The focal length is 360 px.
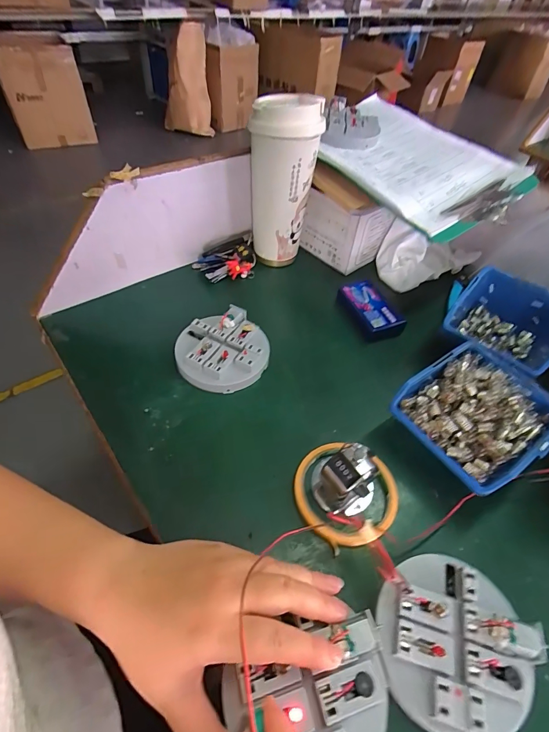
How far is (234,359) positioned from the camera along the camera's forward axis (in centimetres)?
39.7

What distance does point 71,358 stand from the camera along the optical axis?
412 millimetres

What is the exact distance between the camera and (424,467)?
35.1 centimetres

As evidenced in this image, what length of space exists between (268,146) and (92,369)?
32.5cm

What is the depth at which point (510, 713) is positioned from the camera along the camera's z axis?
0.231 meters

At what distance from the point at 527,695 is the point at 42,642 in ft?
1.206

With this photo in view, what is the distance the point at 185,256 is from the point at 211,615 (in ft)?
1.402

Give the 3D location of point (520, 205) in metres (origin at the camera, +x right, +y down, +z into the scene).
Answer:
(0.329, -0.215, 0.489)

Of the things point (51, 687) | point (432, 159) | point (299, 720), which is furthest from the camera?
point (432, 159)

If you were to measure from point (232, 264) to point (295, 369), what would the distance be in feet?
0.595

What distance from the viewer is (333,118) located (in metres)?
0.512

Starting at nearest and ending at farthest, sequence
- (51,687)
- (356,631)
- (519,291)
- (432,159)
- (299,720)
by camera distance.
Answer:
(299,720)
(356,631)
(51,687)
(519,291)
(432,159)

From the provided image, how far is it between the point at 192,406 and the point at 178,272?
0.758 feet

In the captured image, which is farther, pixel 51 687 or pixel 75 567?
pixel 51 687

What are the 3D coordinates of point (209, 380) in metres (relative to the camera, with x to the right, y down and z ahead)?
(-0.068, 0.016, 0.383)

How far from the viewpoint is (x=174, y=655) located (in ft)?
0.714

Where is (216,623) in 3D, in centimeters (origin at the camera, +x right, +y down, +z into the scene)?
(-3.5, 15.4, 21.8)

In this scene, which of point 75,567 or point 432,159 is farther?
point 432,159

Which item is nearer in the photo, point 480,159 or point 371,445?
point 371,445

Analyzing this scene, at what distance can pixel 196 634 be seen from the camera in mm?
216

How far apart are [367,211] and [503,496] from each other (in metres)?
0.355

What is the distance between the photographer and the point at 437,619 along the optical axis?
0.840 feet

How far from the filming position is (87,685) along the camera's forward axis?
0.987 ft
